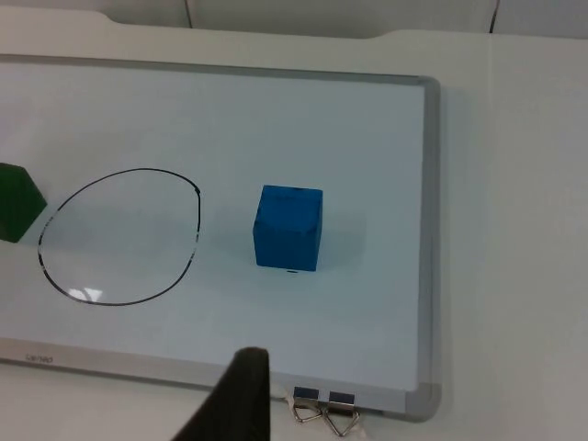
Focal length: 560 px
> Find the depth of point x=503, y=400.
39.8 centimeters
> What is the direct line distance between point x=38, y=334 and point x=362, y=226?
28.2 centimeters
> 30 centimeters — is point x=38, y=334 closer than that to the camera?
no
